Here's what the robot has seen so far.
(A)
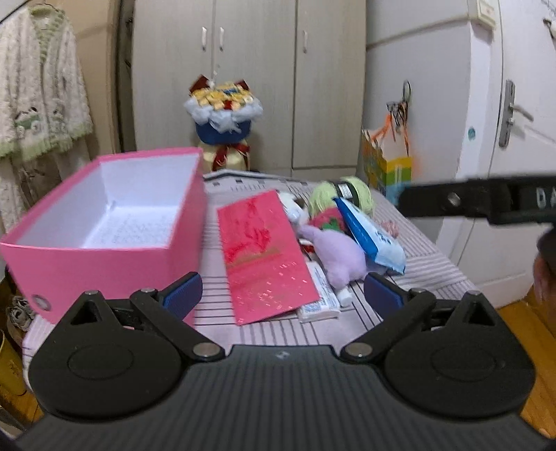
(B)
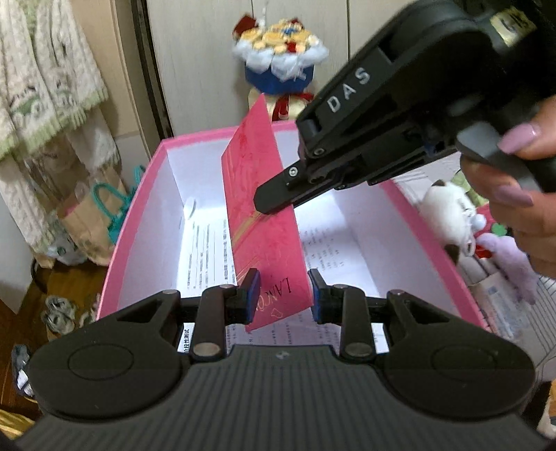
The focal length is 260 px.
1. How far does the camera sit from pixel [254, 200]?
160 mm
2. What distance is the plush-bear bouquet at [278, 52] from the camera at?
566 mm
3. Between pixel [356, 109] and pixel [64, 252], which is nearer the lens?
pixel [356, 109]
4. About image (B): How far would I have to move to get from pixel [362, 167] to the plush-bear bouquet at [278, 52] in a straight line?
572 mm
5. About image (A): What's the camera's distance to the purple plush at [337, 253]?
289 mm
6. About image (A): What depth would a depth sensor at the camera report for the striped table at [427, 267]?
335 mm
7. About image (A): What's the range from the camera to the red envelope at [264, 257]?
292 mm
